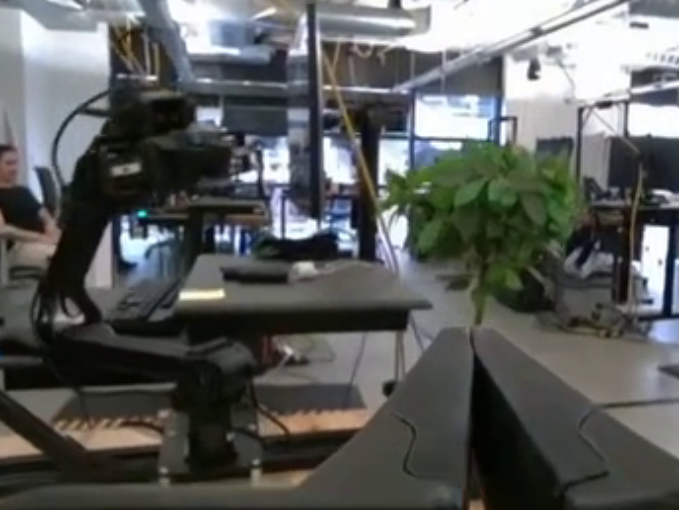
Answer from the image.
Looking through the camera, pixel (626, 297) is about 15.2 ft away.
In this photo, of pixel (81, 309) and pixel (220, 58), the one closer to the camera is pixel (81, 309).
Measured from the camera, pixel (314, 248) is 5.1 ft away.
From pixel (626, 297) to pixel (81, 309) it is 14.8 ft.
From the lens, pixel (670, 424) is about 9.4 ft away.
